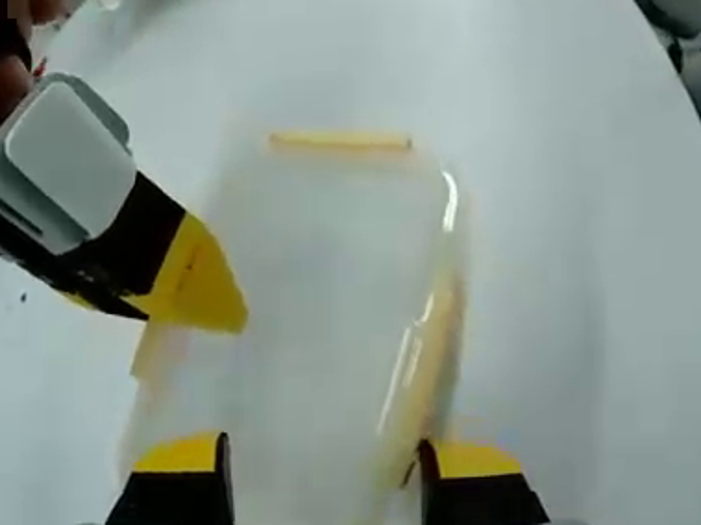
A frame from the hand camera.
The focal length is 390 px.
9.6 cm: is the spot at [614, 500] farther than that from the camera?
yes
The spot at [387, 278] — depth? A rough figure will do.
21 cm
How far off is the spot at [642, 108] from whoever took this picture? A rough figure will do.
20 cm
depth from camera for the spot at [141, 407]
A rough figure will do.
22 cm
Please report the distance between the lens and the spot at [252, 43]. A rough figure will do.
34 cm
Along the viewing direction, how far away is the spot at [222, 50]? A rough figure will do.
35 cm
